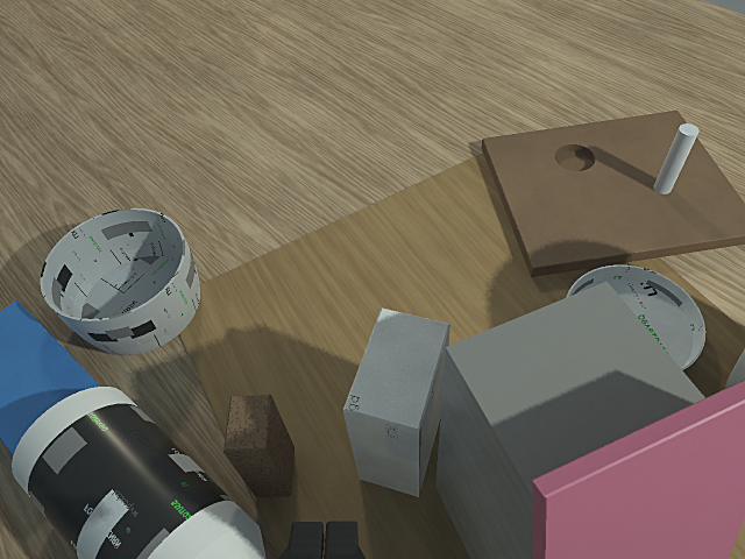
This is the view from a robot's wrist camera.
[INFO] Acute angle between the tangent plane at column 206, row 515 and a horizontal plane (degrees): 38°
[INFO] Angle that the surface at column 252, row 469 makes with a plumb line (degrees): 0°
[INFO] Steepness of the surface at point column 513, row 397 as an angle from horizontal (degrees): 0°
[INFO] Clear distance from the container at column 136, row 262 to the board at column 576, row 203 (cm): 21 cm
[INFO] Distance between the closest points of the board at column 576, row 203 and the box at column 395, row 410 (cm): 11 cm
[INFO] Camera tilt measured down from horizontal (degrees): 53°
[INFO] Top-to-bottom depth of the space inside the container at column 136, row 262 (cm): 4 cm
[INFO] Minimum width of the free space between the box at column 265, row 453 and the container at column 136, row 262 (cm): 9 cm
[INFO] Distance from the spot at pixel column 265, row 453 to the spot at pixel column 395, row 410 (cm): 6 cm
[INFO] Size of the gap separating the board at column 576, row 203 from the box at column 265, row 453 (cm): 18 cm
